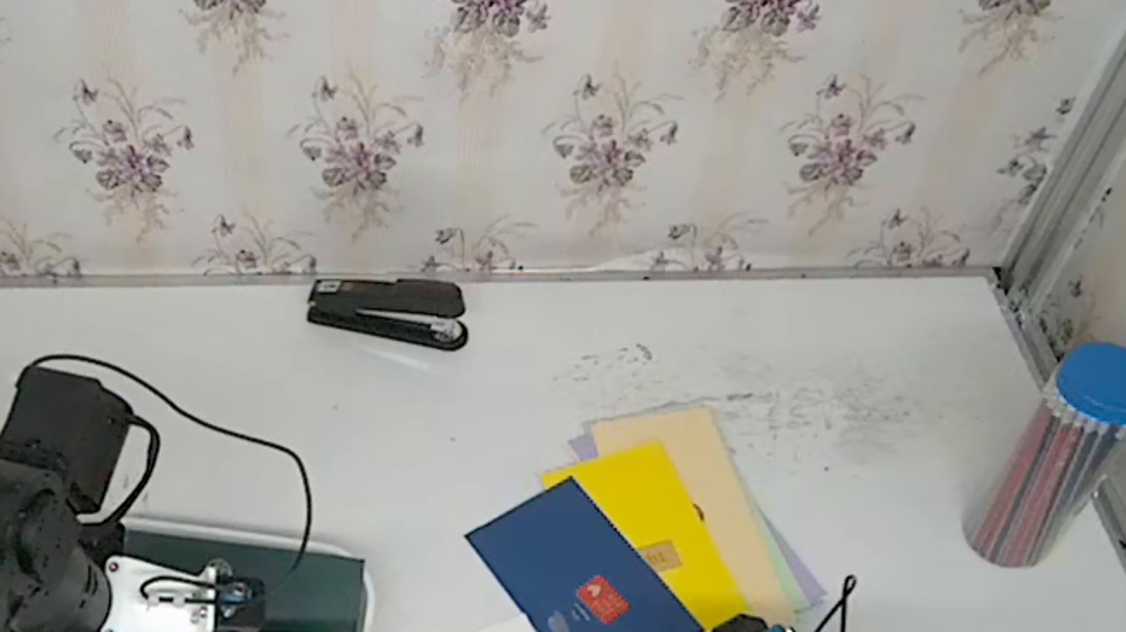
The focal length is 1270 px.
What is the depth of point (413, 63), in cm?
110.0
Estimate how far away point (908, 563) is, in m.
1.030
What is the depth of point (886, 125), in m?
1.169
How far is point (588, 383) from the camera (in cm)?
116.3
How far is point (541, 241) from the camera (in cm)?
124.7
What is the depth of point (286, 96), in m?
1.120
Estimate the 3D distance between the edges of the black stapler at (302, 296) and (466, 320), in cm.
15.7
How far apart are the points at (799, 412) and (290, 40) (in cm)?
55.5
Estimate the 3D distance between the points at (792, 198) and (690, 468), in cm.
31.8
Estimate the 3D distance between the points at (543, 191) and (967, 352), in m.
0.424
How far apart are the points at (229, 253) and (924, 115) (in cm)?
66.1
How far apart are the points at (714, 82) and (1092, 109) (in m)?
0.337
